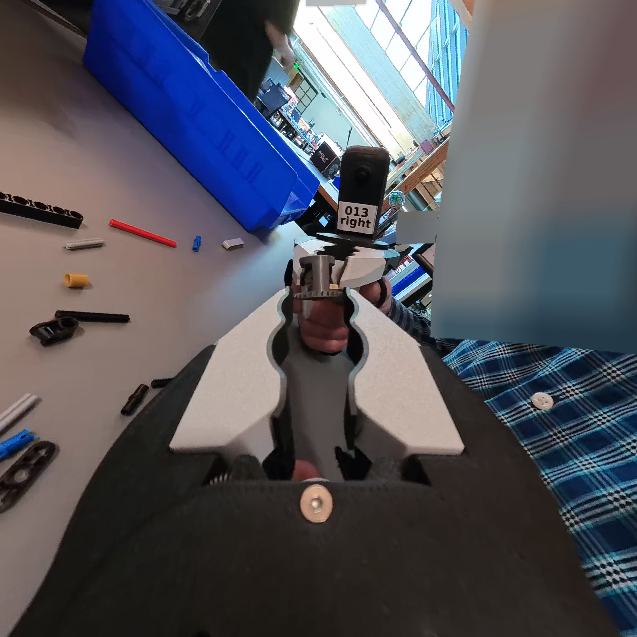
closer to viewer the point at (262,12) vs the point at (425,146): The point at (262,12).
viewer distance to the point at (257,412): 7 centimetres.
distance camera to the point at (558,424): 18 centimetres.
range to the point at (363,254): 19 centimetres.
